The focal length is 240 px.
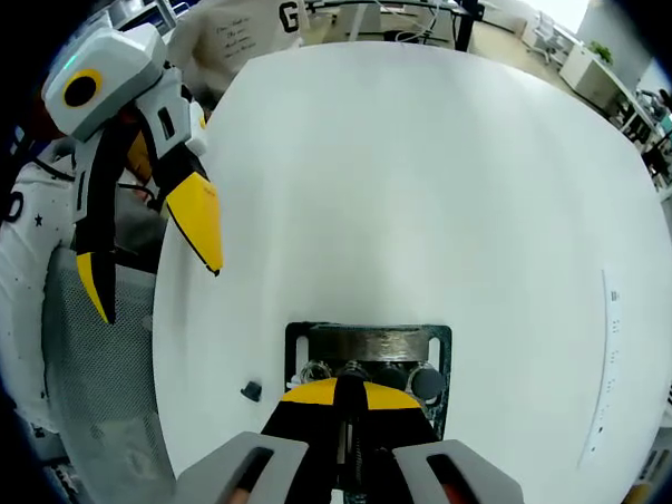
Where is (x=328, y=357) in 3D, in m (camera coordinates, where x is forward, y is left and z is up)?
(0.142, 0.006, -0.068)

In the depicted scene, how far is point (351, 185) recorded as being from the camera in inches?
8.91

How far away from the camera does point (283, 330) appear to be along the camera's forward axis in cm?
19.5

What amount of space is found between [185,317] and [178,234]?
0.327 ft

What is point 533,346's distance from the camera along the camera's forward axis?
0.156 metres

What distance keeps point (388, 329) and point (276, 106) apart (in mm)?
314

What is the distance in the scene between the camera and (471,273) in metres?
0.187

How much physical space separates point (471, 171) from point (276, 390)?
0.294 m

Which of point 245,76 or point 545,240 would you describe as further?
point 245,76

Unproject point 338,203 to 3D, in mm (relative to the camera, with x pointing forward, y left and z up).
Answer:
(222, -2, 46)

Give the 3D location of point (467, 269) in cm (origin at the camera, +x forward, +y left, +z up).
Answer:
(18.8, -11.8, -1.4)

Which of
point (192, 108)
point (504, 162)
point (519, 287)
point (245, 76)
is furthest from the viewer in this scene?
point (245, 76)

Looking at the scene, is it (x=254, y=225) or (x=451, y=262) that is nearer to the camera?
(x=451, y=262)

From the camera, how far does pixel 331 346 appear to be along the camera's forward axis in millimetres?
144

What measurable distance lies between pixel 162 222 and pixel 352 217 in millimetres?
351

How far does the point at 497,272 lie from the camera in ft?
0.601

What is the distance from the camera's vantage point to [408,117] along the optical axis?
247 millimetres

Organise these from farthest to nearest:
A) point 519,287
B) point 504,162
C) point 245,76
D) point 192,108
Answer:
point 245,76
point 504,162
point 519,287
point 192,108

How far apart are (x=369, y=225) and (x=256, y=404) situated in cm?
19.7

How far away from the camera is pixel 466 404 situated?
15.3 cm

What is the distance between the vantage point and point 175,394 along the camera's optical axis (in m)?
0.187

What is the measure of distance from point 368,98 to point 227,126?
20.1 centimetres

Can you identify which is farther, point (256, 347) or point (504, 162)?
point (504, 162)
